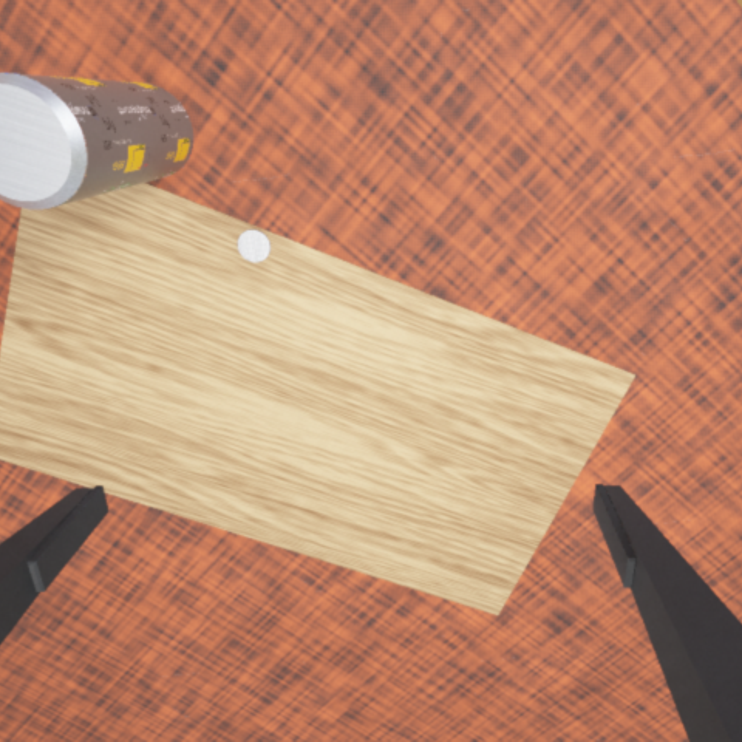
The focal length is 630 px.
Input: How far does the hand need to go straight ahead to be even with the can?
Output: ~7in.
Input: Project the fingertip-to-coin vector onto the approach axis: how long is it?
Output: ~12in.
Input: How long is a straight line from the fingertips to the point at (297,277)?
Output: ~12in.
